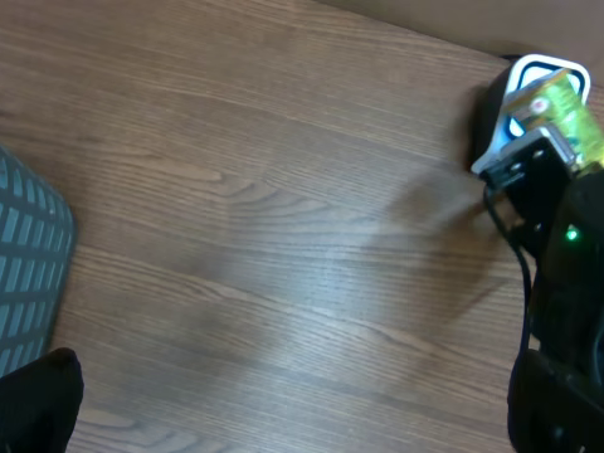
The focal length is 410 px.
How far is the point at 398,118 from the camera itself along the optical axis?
51.1 cm

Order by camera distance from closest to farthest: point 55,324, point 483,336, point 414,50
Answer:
point 55,324
point 483,336
point 414,50

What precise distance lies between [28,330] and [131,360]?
11.3 cm

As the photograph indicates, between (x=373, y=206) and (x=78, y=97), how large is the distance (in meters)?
0.370

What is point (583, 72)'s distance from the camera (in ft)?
1.452

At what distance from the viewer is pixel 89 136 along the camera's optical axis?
1.524ft

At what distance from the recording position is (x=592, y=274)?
0.812ft

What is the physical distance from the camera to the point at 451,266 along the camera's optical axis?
19.23 inches

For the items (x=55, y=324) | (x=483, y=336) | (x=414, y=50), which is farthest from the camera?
(x=414, y=50)

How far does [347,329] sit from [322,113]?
0.844 feet

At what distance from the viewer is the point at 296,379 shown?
448mm

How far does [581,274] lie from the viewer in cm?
25.3

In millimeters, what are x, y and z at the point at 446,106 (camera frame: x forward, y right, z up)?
(520, 181, 152)

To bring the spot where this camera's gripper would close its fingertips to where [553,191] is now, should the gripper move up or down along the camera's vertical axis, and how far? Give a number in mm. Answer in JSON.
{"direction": "up", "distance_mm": 63}

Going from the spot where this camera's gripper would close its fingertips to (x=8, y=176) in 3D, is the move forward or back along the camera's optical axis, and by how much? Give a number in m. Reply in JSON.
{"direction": "forward", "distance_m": 0.179}

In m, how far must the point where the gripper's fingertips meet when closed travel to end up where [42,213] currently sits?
0.321

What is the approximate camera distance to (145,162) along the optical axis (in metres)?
0.467

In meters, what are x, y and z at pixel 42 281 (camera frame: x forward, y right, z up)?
(0.361, -0.236, -0.050)

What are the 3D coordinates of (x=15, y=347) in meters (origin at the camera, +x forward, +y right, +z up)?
(0.334, -0.242, -0.103)

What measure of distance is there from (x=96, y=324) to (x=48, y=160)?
0.194 metres

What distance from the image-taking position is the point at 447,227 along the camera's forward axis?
1.626 feet

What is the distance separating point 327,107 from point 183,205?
0.211m

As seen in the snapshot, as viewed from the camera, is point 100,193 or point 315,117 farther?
point 315,117

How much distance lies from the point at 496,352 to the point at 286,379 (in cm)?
24.6

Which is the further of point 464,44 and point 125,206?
point 464,44

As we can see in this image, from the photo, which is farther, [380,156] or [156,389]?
[380,156]

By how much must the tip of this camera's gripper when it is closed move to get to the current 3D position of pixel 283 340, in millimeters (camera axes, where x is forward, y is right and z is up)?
(358, -17, -92)
